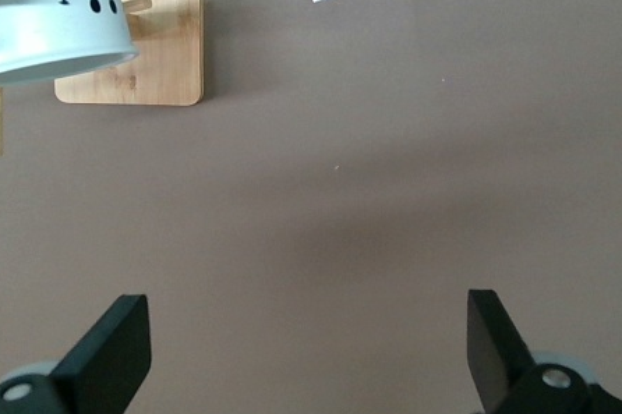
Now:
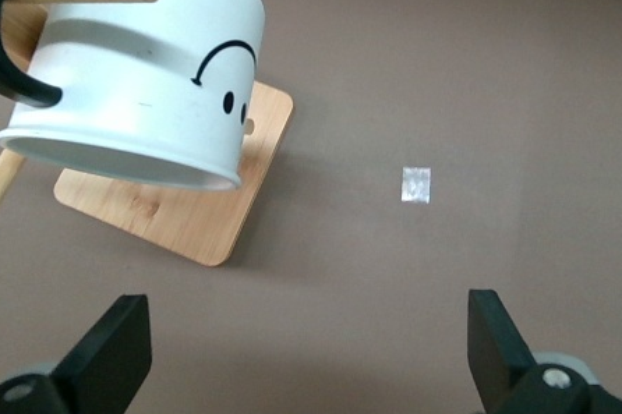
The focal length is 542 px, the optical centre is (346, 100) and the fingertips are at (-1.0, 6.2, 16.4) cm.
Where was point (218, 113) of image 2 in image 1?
[91, 15]
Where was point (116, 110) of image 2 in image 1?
[25, 41]
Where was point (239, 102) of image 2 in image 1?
[104, 1]
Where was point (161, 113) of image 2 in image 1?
[52, 32]
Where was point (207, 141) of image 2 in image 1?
[93, 36]
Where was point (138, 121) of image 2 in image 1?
[40, 42]
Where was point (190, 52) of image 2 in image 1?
out of view
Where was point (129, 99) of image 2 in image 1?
[27, 31]
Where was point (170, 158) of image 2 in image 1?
[79, 55]
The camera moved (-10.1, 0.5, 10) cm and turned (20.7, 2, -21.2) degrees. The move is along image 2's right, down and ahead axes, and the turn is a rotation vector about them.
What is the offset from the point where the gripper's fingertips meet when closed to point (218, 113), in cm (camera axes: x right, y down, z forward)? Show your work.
In image 1: (91, 15)
Lens distortion: small
With the camera's turn undone = (91, 15) rotated by (-20.7, -2, 21.2) degrees = (86, 118)
Shift in x = 86 − 218 = -132 px
Pixels from centre = 86 − 346 = -260 px
Depth = (focal length × move right − pixels from centre × move ahead) / shift = (542 × (-10.1) − (-260) × 10) / (-132) = (-5474.2 − (-2600)) / (-132) = -2874.2 / (-132) = 21.8 cm
Right of the camera = (x − centre x) × depth / focal length = (218 − 346) × 21.8 / 542 = -5.1 cm
Down from the camera = (y − centre y) × depth / focal length = (113 − 100) × 21.8 / 542 = 0.5 cm
Offset = (right, down, depth) − fingertips = (-5.1, 0.5, 21.8) − (-1.0, 6.2, 16.4) = (-4.1, -5.7, 5.4) cm
Would the fingertips close on that exact spot? no
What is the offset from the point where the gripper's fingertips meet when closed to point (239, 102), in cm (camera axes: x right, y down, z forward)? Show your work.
In image 1: (104, 1)
Lens distortion: small
With the camera's turn undone = (104, 1) rotated by (-20.7, -2, 21.2) degrees = (105, 110)
Shift in x = 105 − 239 = -134 px
Pixels from centre = 105 − 346 = -241 px
Depth = (focal length × move right − pixels from centre × move ahead) / shift = (542 × (-10.1) − (-241) × 10) / (-134) = (-5474.2 − (-2410)) / (-134) = -3064.2 / (-134) = 22.9 cm
Right of the camera = (x − centre x) × depth / focal length = (239 − 346) × 22.9 / 542 = -4.5 cm
Down from the camera = (y − centre y) × depth / focal length = (102 − 100) × 22.9 / 542 = 0.1 cm
Offset = (right, down, depth) − fingertips = (-4.5, 0.1, 22.9) − (-1.0, 6.2, 16.4) = (-3.5, -6.1, 6.5) cm
Would the fingertips close on that exact spot? no
